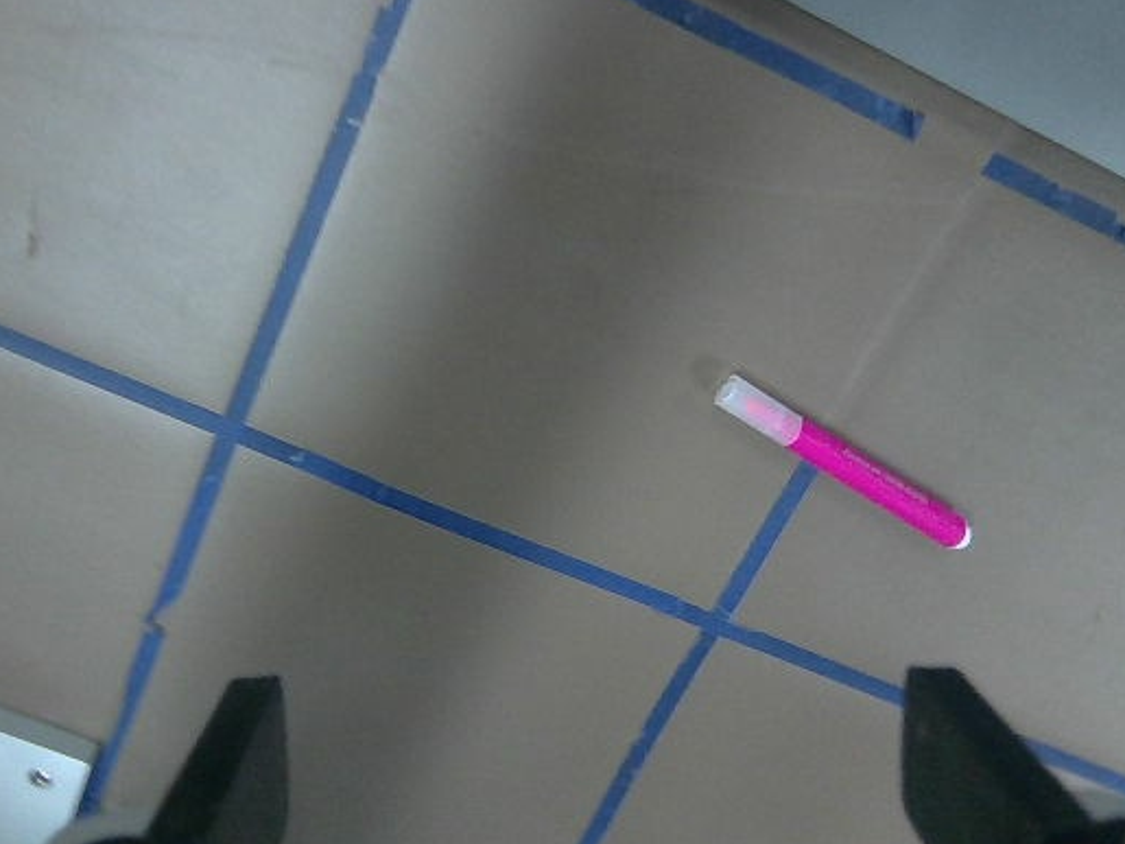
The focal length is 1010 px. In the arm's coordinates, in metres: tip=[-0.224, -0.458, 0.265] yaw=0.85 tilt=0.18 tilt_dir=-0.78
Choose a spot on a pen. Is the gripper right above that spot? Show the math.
Pen: at (844, 464)
Spot straight below the gripper: (547, 279)
Error right in the picture ≈ 0.127 m
Error up in the picture ≈ -0.083 m
Picture right, in the arm's axes = (cos(yaw), sin(yaw)) = (cos(0.85), sin(0.85)) = (0.660, 0.751)
Picture up, in the arm's axes = (-sin(yaw), cos(yaw)) = (-0.751, 0.660)
Move = error right × picture right + error up × picture up = 0.127 × (0.660, 0.751) + (-0.083) × (-0.751, 0.660) = (0.146, 0.041) m
Goal = tip + move = (-0.224, -0.458) + (0.146, 0.041) = (-0.078, -0.417) m
Length of the move = √(0.146² + 0.041²) = 0.152 m
Lined up (within 0.02 m)? 0.152 ≥ 0.02, so no
